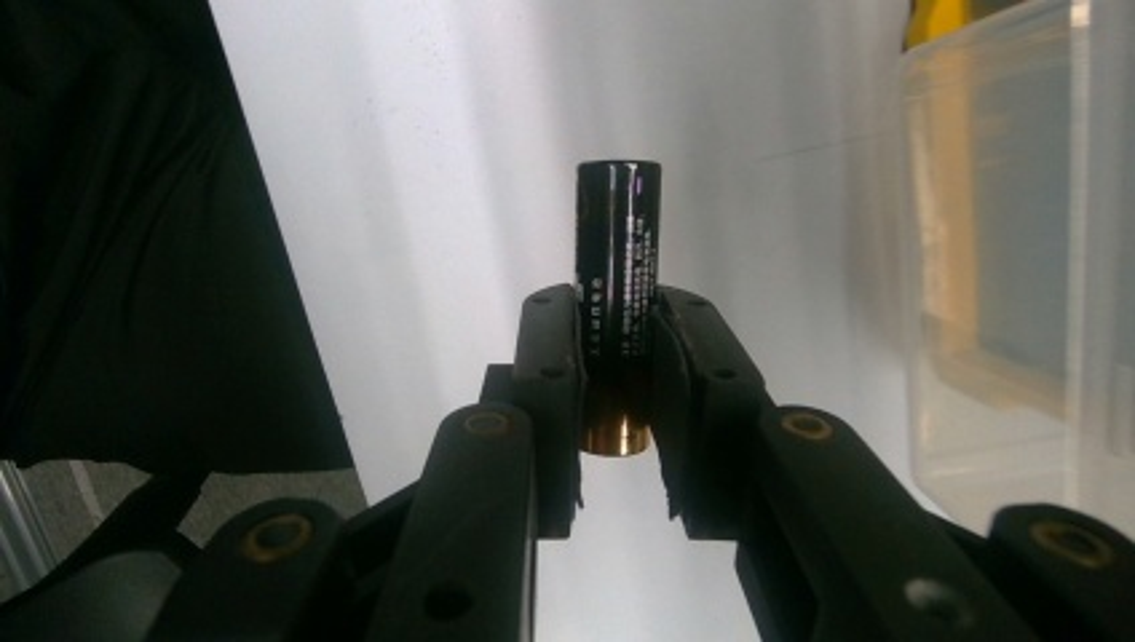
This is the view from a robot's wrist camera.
From this photo, how wide is the black-and-copper battery @ 617,185? In cm, please.
Answer: 1.3 cm
Estimate the actual length of the black-and-copper battery @ 617,185.
[A] 9.9 cm [B] 5.4 cm [C] 18.2 cm [D] 33.6 cm
Answer: [B]
What depth does the camera see the black-and-copper battery @ 617,185 at?
[A] 9.8 cm [B] 19.3 cm
Answer: [A]
